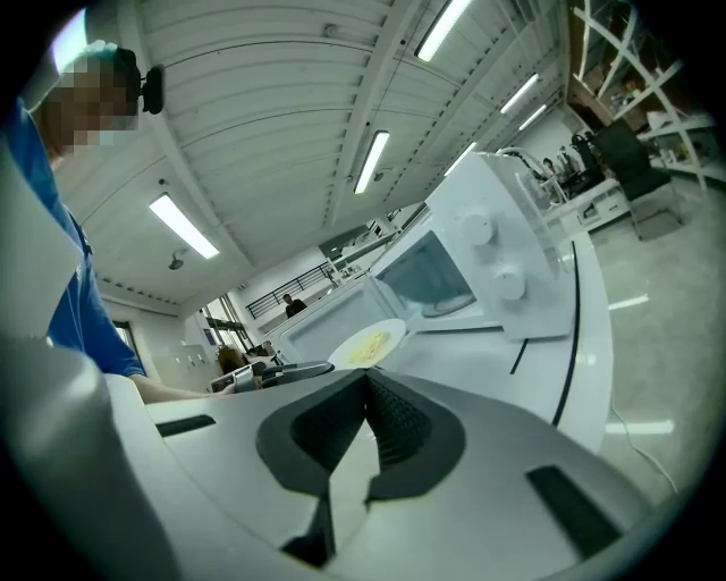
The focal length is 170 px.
1. What is the distance between the camera and pixel (262, 226)? Answer in mm. Roughly is fine.
2494
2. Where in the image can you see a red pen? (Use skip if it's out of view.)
skip
3. Locate the plate and estimate the distance from the camera (mm). (Use skip if it's out of view.)
(369, 343), 280 millimeters
4. the depth at pixel (481, 340)? Answer in mm. Roughly is fine.
267
